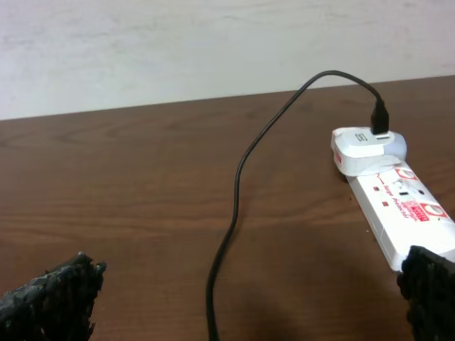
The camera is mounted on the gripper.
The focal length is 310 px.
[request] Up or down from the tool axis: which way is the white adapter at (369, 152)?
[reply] down
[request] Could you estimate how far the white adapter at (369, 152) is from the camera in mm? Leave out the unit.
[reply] 312
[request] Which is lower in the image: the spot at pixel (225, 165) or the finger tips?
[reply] the finger tips
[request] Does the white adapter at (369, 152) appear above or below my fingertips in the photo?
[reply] above
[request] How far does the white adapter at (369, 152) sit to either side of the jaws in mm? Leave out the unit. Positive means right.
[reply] 129
